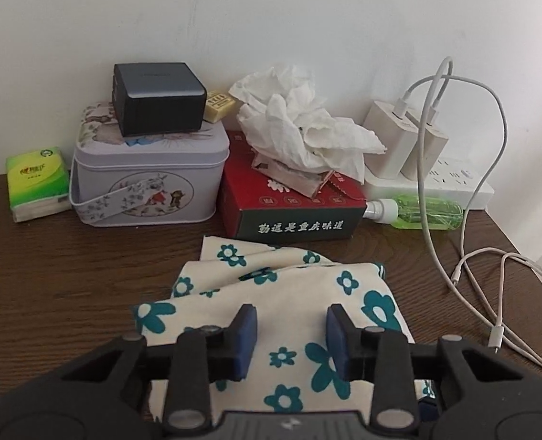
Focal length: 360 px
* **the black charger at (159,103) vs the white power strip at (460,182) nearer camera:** the black charger
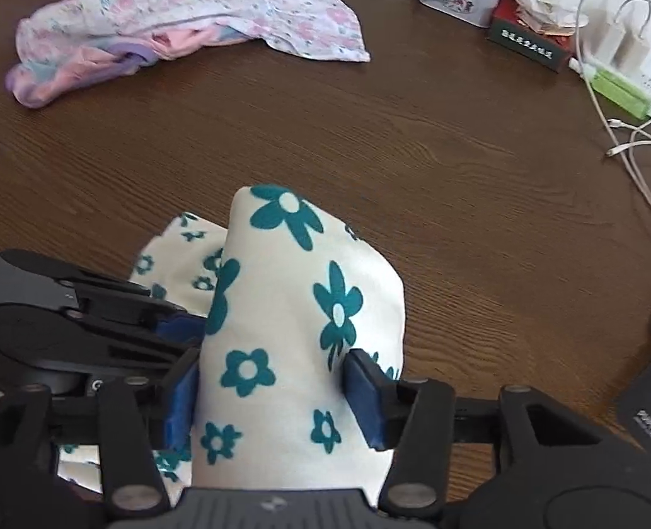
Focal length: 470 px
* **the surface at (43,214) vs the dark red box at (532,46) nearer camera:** the surface at (43,214)
